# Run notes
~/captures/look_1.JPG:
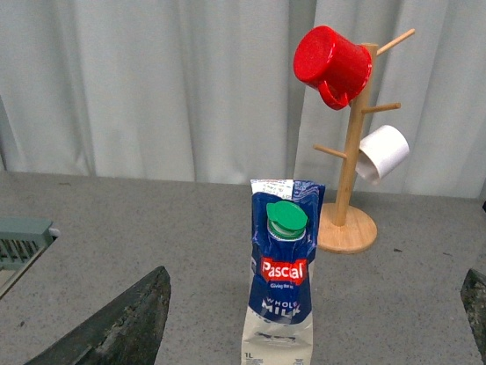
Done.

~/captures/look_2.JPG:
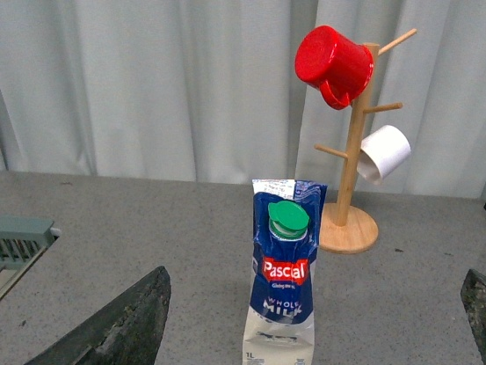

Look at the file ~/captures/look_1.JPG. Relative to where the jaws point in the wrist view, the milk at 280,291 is 12.6 cm down.
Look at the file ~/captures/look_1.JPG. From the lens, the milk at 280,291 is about 28.2 cm away.
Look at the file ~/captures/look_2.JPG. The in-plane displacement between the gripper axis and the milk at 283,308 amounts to 0.8 cm left and 14.3 cm down.
